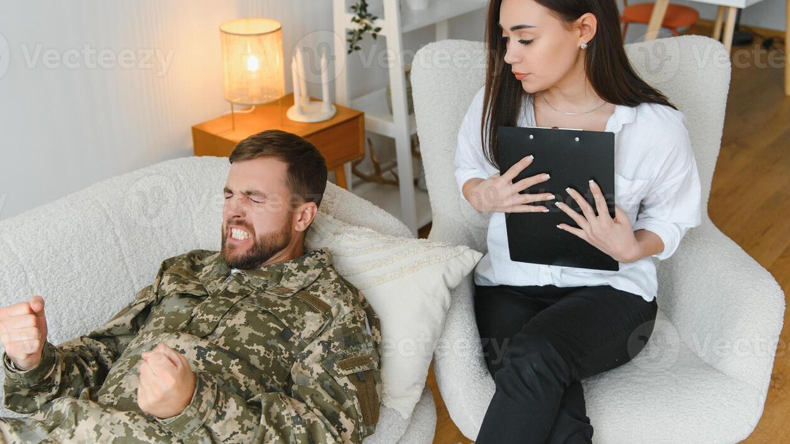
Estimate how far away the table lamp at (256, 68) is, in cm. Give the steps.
Opposite edges: (251, 18), (251, 106)
Physical span ≈ 23.5 cm
Apparent span = 106 - 18 = 88 px
Focal length ≈ 830 px
Depth = focal length · physical span / apparent span = 830 · 23.5 / 88 = 221.6 cm
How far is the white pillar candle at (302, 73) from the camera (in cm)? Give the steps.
Opposite edges: (300, 48), (304, 105)
Physical span ≈ 15.9 cm
Apparent span = √((304 - 300)² + (105 - 48)²) = 57 px
Depth = focal length · physical span / apparent span = 830 · 15.9 / 57 = 231.5 cm
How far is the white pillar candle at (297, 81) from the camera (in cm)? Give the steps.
Opposite edges: (295, 50), (298, 106)
Physical span ≈ 15.8 cm
Apparent span = √((298 - 295)² + (106 - 50)²) = 56 px
Depth = focal length · physical span / apparent span = 830 · 15.8 / 56 = 234.2 cm
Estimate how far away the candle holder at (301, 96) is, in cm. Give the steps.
Opposite edges: (300, 48), (294, 121)
Physical span ≈ 20.8 cm
Apparent span = √((300 - 294)² + (121 - 48)²) = 73 px
Depth = focal length · physical span / apparent span = 830 · 20.8 / 73 = 236.5 cm
